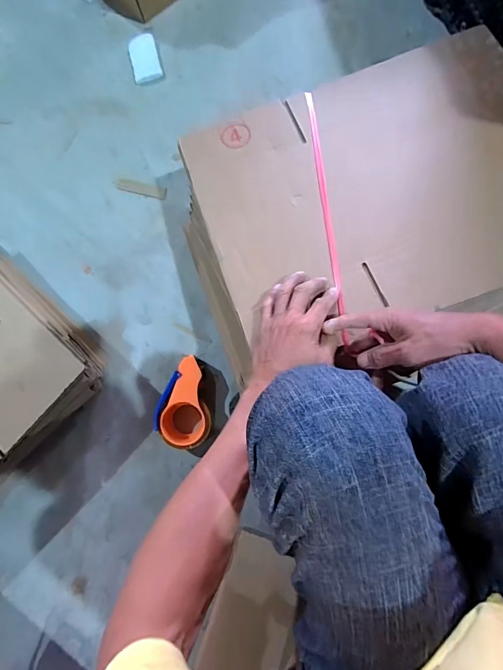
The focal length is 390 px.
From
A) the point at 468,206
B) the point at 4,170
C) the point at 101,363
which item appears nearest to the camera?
the point at 468,206

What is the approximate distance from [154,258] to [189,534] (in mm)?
553

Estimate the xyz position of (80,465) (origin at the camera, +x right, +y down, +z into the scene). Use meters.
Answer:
(-0.313, 0.239, 0.710)

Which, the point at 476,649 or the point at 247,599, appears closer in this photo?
the point at 476,649

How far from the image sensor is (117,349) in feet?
2.437

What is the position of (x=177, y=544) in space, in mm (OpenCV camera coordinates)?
(-66, 188, 348)

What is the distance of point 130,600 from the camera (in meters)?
0.324

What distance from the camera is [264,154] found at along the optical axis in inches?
23.46

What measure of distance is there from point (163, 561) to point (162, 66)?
3.057 ft

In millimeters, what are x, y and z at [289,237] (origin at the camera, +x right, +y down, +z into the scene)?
(54, -139, 551)

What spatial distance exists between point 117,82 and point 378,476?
94.7 cm

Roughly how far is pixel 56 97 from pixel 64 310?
479 millimetres

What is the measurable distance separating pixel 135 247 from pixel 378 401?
2.128ft

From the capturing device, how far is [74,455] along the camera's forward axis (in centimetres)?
71.4

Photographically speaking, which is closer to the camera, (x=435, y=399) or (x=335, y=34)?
(x=435, y=399)

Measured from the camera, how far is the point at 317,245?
0.542m

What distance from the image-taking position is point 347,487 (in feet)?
0.755

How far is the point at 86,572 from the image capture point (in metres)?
0.677

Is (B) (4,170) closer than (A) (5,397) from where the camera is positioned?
No

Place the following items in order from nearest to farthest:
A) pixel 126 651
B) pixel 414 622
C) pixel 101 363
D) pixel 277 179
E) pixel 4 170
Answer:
pixel 414 622
pixel 126 651
pixel 277 179
pixel 101 363
pixel 4 170

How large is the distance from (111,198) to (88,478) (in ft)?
1.791

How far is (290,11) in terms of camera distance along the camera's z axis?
2.739 ft

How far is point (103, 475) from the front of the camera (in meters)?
0.706
